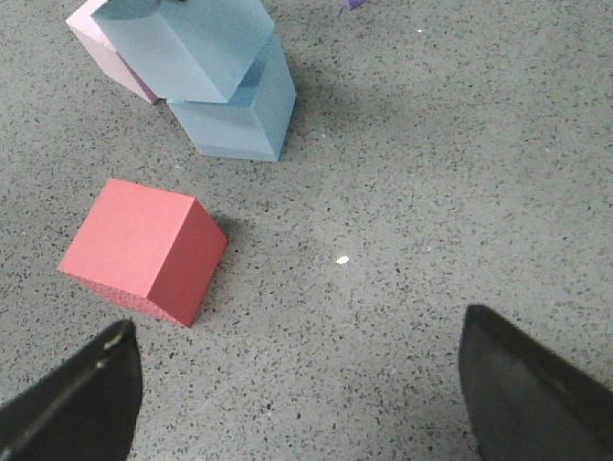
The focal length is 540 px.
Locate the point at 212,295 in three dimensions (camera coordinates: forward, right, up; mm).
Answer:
(344, -59, -41)

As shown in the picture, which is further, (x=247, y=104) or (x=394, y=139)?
(x=394, y=139)

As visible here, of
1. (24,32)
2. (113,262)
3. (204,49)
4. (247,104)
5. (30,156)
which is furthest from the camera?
(24,32)

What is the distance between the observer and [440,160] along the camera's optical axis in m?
0.35

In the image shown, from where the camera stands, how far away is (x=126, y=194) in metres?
0.32

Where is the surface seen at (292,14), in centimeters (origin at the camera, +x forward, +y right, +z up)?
(43.9, -1.2, 17.6)

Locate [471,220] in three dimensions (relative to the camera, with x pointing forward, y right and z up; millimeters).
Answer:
(333, 100, 6)

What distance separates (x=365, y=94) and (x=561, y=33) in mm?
141

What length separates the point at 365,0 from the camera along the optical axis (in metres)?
0.43

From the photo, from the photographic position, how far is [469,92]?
374mm

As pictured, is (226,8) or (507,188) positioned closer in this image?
(226,8)

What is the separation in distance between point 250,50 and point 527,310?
21.1cm

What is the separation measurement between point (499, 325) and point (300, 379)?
0.723 feet

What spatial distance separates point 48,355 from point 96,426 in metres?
0.29

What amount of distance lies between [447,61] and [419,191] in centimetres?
10.9

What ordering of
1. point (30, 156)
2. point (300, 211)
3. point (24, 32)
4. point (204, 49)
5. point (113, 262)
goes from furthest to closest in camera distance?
1. point (24, 32)
2. point (30, 156)
3. point (300, 211)
4. point (113, 262)
5. point (204, 49)

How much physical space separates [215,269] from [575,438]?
292 mm

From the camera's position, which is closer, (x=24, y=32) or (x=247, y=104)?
(x=247, y=104)

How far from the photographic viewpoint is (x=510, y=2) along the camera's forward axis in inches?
15.79

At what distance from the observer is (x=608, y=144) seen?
1.110 ft

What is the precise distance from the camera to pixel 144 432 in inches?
12.44

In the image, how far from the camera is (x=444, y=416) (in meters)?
0.29

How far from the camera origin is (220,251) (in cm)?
35.0
